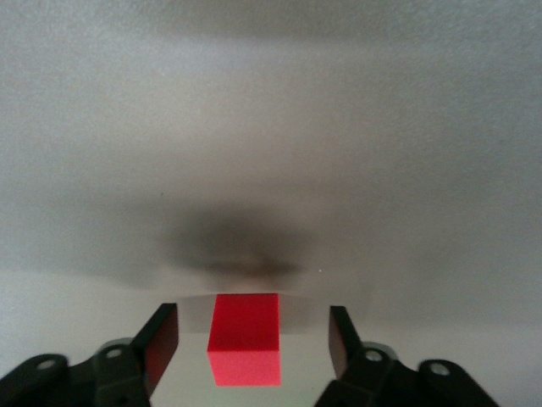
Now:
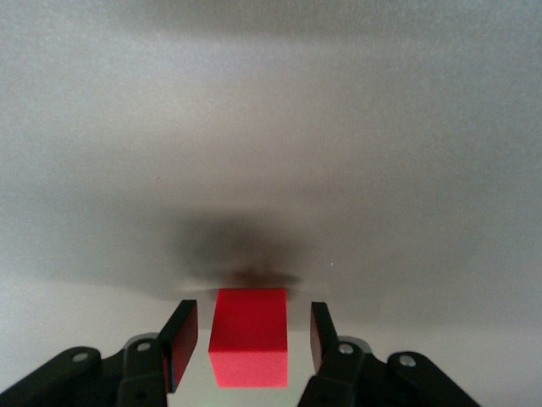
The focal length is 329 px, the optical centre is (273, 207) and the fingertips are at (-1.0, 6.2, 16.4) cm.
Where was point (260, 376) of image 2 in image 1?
[255, 374]
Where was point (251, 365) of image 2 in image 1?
[246, 364]
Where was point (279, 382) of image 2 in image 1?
[273, 381]
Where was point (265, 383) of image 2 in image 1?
[260, 382]
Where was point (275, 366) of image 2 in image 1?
[269, 365]
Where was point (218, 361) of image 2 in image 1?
[216, 360]
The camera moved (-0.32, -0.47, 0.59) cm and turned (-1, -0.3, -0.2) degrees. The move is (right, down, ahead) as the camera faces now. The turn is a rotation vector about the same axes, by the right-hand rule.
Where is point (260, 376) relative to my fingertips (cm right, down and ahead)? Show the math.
Match in image 1: (255, 374)
Lens distortion: small
Corrected for the turn = (255, 374) rotated by (1, 0.3, 0.2) degrees = (256, 367)
Disparity in y = 367 - 376 = -9 px, too small to triangulate
Depth ≈ 15.0 cm
Right of the camera = (x - centre x) * depth / focal length = (260 - 273) * 15.0 / 329 = -0.6 cm
Down from the camera = (y - centre y) * depth / focal length = (376 - 207) * 15.0 / 329 = 7.7 cm
Offset = (right, down, depth) - fingertips = (-0.6, 7.7, 15.0) - (-1.0, 6.2, 16.4) = (0.4, 1.5, -1.4) cm
If I closed now, would that point be between the fingertips? maybe
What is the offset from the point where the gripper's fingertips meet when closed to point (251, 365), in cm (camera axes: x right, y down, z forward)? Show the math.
Match in image 1: (246, 364)
Lens distortion: small
Corrected for the turn = (246, 364) rotated by (1, 0.3, 0.2) degrees = (247, 357)
Disparity in y = 357 - 365 = -8 px, too small to triangulate
Depth ≈ 14.6 cm
Right of the camera = (x - centre x) * depth / focal length = (251 - 273) * 14.6 / 329 = -1.0 cm
Down from the camera = (y - centre y) * depth / focal length = (365 - 207) * 14.6 / 329 = 7.0 cm
Offset = (right, down, depth) - fingertips = (-1.0, 7.0, 14.6) - (-1.0, 6.2, 16.4) = (0.0, 0.8, -1.8) cm
If I closed now, would that point be between the fingertips? yes
